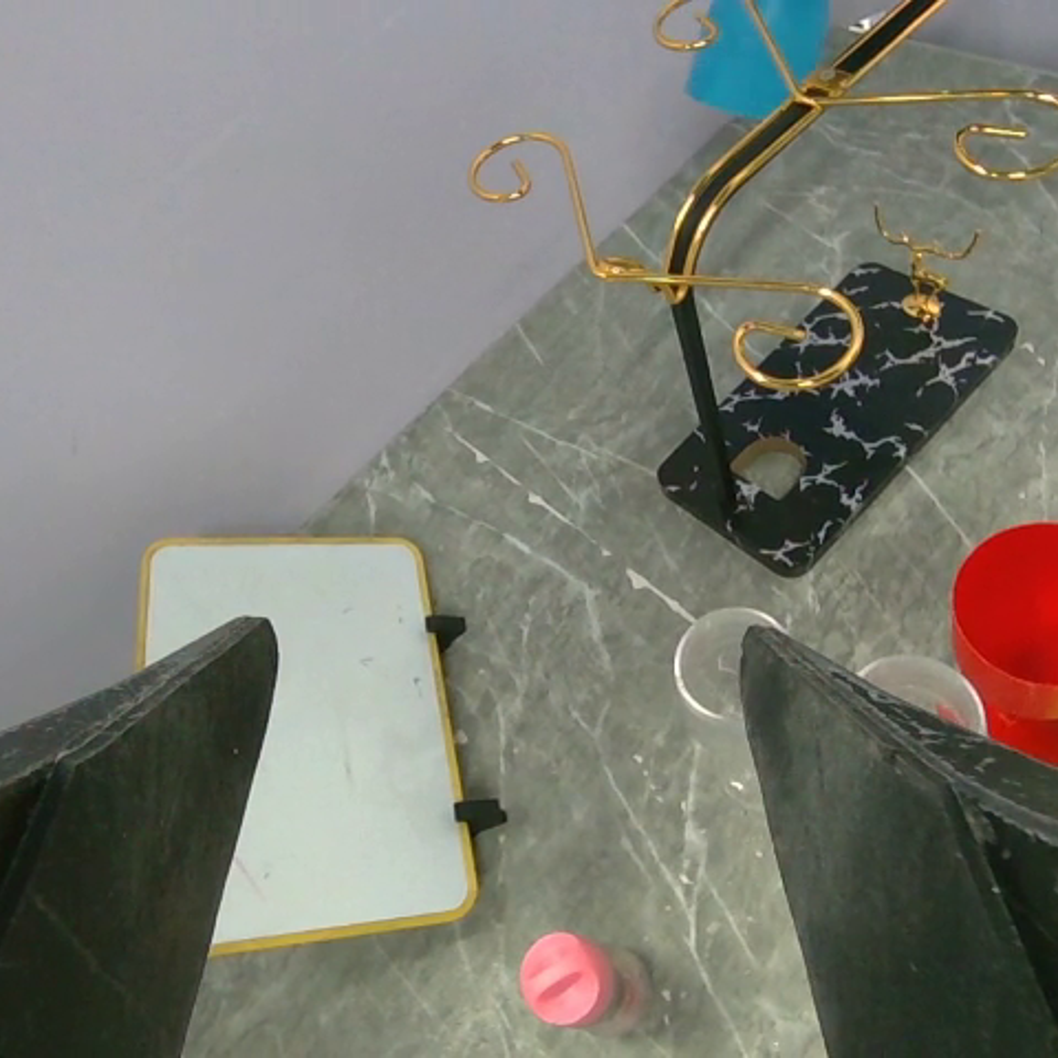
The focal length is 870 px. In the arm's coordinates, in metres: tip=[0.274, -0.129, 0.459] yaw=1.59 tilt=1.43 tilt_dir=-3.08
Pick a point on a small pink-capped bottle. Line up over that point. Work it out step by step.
Small pink-capped bottle: at (583, 981)
Where the gripper would land: (766, 943)
Offset right in the picture ≈ -0.079 m
Offset up in the picture ≈ -0.027 m
Picture right, in the arm's axes = (cos(yaw), sin(yaw)) = (cos(1.59), sin(1.59)) = (-0.019, 1.000)
Picture up, in the arm's axes = (-sin(yaw), cos(yaw)) = (-1.000, -0.019)
Move = offset right · picture right + offset up · picture up = -0.079 · (-0.019, 1.000) + (-0.027) · (-1.000, -0.019) = (0.029, -0.078) m
Goal = tip + move = (0.274, -0.129) + (0.029, -0.078) = (0.303, -0.207) m
Length of the move = √(0.029² + (-0.078)²) = 0.083 m
Already lined up (within 0.02 m)? 0.083 ≥ 0.02, so no
